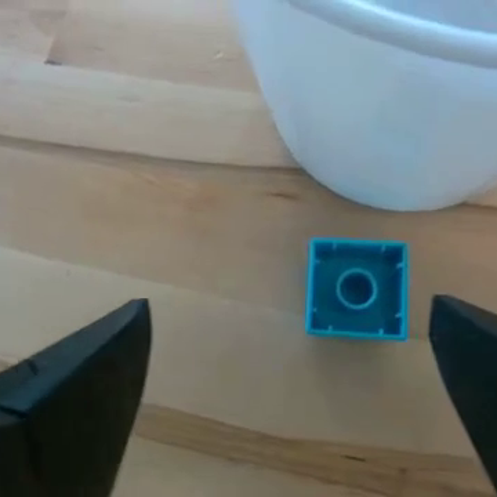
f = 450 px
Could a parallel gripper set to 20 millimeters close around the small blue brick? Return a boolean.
false

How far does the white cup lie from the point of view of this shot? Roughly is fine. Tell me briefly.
Approximately 75 millimeters.

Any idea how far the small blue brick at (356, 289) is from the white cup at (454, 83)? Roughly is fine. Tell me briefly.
Straight line: 86 millimeters.

